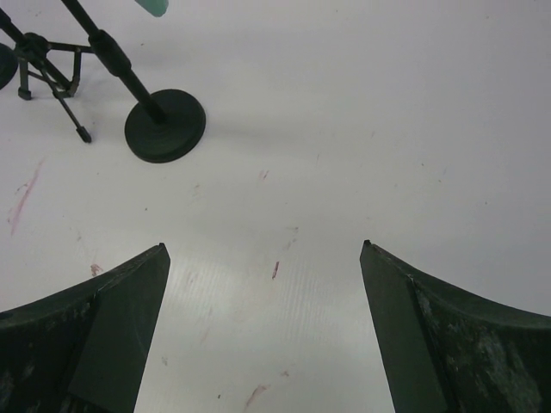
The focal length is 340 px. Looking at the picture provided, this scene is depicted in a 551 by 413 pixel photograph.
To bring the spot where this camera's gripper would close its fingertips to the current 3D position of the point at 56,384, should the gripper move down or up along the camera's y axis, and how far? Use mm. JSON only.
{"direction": "down", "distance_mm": 19}

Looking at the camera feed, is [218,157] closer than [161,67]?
Yes

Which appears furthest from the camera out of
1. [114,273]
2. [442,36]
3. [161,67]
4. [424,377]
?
[161,67]

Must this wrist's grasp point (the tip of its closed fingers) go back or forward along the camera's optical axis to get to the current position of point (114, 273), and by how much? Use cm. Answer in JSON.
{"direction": "back", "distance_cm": 3.9}

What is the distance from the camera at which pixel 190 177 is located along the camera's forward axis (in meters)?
0.421

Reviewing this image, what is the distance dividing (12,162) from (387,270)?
0.555 meters

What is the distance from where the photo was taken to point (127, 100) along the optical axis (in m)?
0.485

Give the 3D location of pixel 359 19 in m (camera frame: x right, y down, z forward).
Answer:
(0.117, -0.271, 0.480)

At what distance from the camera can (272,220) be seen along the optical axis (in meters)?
0.384

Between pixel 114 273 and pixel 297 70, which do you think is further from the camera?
pixel 297 70

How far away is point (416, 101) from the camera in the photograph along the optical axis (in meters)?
0.416

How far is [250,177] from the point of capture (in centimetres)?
40.8

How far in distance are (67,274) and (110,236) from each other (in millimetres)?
65

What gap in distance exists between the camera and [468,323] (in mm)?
66

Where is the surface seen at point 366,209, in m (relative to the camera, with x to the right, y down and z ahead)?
(0.097, 0.001, 0.372)

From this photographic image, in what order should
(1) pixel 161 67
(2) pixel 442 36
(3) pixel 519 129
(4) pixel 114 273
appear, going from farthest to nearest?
(1) pixel 161 67
(2) pixel 442 36
(3) pixel 519 129
(4) pixel 114 273

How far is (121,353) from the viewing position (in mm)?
104

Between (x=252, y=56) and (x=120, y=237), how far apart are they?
305 millimetres

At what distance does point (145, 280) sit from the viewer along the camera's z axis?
0.405 ft

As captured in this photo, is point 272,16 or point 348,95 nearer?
point 348,95

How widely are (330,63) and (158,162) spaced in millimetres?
264

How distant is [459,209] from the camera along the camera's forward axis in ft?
1.173

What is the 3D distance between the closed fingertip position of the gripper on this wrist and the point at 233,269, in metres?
0.229

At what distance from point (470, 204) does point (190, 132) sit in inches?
13.27

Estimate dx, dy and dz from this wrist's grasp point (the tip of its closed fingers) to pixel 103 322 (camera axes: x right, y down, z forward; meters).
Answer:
(-0.043, 0.012, -0.055)

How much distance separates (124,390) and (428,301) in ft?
0.313

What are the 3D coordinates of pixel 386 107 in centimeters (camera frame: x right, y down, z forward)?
(13.4, -12.5, 41.8)
